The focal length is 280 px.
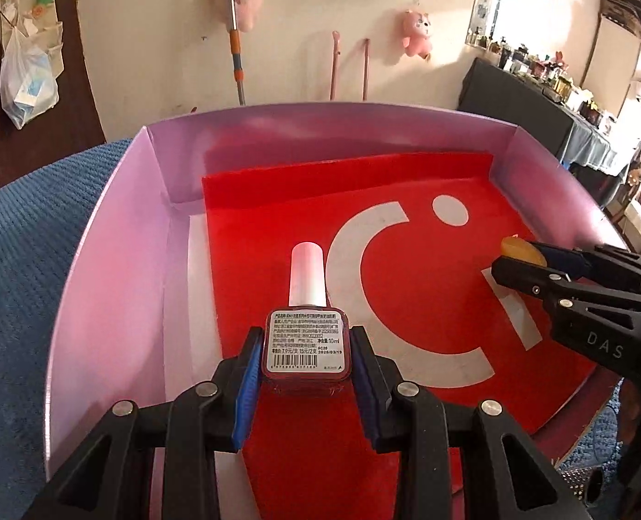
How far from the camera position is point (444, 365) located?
0.134 meters

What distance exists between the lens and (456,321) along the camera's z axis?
151mm

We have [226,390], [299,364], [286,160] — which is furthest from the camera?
[286,160]

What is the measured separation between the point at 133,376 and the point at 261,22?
120.9 centimetres

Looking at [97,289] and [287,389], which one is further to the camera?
[287,389]

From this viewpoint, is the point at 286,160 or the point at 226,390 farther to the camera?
the point at 286,160

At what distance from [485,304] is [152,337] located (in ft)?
0.635

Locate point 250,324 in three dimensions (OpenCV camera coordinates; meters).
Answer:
(-0.035, 0.033, 0.139)

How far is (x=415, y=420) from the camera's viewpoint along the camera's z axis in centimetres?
6.2

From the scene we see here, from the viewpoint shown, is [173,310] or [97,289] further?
[173,310]

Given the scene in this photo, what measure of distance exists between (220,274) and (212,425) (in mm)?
104

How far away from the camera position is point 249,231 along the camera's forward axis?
17.6cm

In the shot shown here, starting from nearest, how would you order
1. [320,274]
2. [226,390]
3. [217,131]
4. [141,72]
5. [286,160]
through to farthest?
[226,390] < [320,274] < [217,131] < [286,160] < [141,72]

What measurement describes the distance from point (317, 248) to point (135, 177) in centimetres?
10.7

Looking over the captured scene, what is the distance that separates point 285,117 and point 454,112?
0.134m

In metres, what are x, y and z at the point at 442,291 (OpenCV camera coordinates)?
(0.075, 0.019, 0.163)

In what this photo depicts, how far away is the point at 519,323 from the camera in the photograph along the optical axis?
152mm

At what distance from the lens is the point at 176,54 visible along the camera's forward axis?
80.8cm

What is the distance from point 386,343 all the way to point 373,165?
0.126 meters

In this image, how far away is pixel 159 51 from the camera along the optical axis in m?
0.773

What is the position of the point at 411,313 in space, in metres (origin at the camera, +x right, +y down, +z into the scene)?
(0.051, 0.030, 0.152)

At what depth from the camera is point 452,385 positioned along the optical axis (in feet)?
0.416

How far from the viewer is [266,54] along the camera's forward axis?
91.7 centimetres
